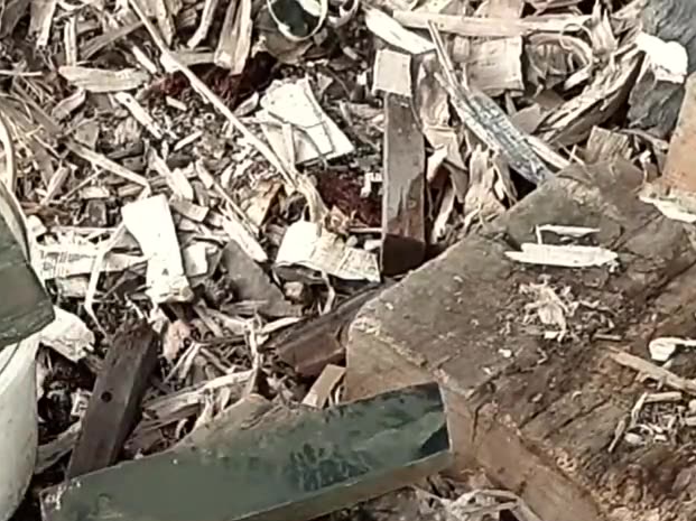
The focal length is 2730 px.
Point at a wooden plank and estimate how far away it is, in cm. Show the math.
Location: (116, 398)
Edges: (79, 475), (147, 322)
Size in the image = sqrt((147 - 79)^2 + (475 - 322)^2) = 167 px
Physical size: about 12.3 cm
Distance from the camera = focal length * physical size / size in the image = 2730 * 12.3 / 167 = 201.1 cm
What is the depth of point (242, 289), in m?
2.07
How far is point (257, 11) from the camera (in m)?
2.17
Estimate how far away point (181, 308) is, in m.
2.06
